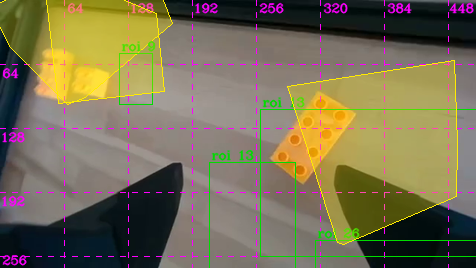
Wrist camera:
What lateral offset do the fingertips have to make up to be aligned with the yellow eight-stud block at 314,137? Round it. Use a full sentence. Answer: The off-center distance of the yellow eight-stud block at 314,137 from the gripper centerline is 5 centimeters to the right.
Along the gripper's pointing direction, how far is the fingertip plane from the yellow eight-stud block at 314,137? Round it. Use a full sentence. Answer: The gripper's remaining advance to be level with the yellow eight-stud block at 314,137 is 7 centimeters.
